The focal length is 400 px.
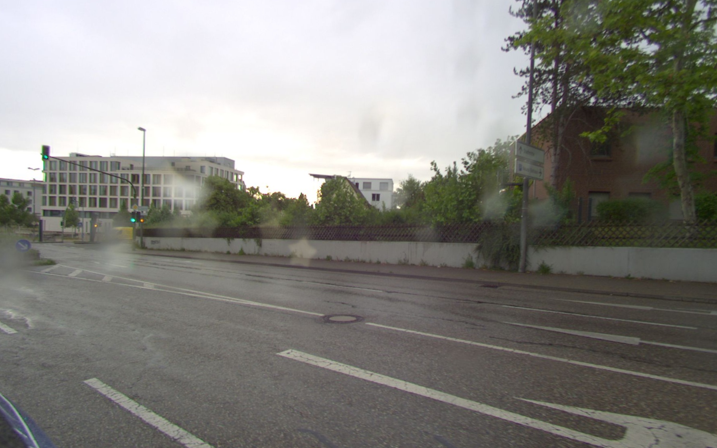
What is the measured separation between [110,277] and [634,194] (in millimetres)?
28427

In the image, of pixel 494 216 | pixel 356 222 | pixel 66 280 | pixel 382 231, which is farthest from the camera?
pixel 356 222

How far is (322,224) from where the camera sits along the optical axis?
68.8ft

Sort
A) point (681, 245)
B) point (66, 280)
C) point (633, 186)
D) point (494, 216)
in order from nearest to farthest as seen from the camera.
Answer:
1. point (681, 245)
2. point (66, 280)
3. point (494, 216)
4. point (633, 186)

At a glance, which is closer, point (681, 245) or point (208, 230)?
point (681, 245)

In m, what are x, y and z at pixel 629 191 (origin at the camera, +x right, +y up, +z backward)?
(16.57, 1.96, -25.38)

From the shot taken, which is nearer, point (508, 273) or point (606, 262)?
point (606, 262)

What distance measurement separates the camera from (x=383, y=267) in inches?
648

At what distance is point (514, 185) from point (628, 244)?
2102cm

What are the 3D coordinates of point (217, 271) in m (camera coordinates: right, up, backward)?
(-5.73, -1.88, -16.12)

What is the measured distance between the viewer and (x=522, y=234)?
1472 centimetres

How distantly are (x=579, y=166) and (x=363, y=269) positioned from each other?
17.6m

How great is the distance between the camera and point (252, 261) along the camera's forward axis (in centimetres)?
2060

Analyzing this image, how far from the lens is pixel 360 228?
18.1m

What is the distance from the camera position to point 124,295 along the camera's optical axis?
9416 millimetres

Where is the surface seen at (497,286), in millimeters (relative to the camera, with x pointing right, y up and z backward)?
(3938, -1722, -11615)

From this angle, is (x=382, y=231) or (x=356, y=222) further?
(x=356, y=222)

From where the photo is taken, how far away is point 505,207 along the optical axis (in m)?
15.3

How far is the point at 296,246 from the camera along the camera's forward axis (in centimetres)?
2080

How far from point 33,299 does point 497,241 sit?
13.3 meters

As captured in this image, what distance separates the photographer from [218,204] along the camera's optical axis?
65942 mm

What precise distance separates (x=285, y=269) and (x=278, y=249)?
14.9 ft

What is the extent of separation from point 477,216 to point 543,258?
2.72 metres
